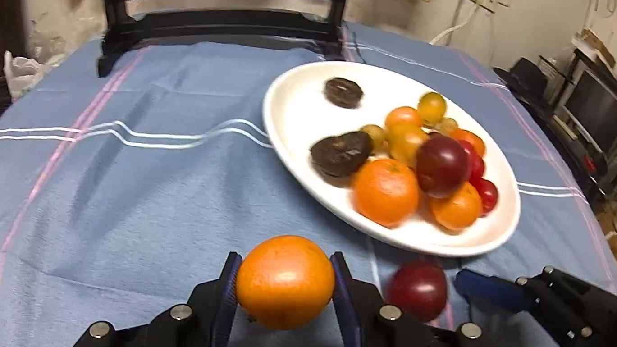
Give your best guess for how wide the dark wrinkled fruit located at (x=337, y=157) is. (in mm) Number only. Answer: 29
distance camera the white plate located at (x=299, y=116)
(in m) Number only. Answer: 0.245
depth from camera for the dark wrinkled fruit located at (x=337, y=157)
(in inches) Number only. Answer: 7.2
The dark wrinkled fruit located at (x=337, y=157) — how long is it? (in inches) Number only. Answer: 1.7
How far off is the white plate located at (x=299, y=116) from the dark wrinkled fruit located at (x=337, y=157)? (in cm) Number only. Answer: 8.0
